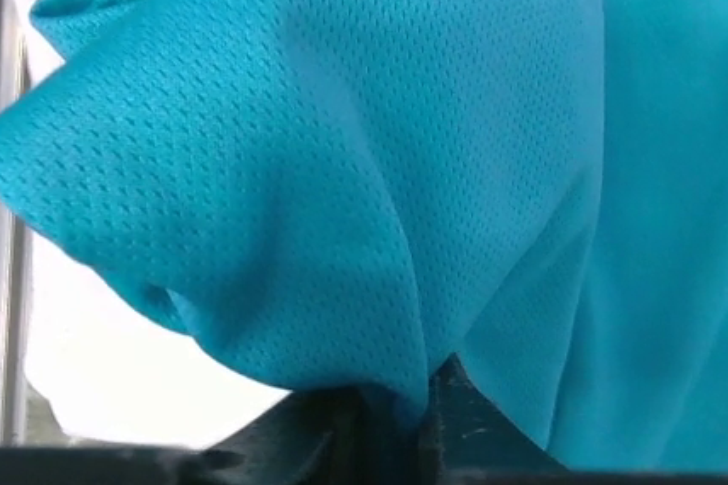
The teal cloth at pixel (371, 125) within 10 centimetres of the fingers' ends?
yes

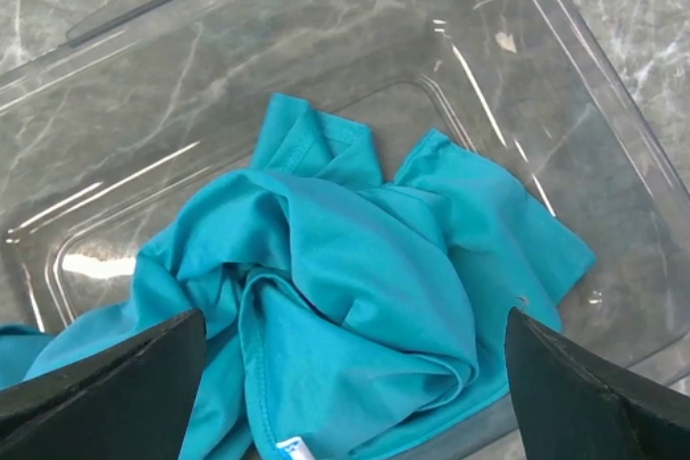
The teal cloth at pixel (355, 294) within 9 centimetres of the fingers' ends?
no

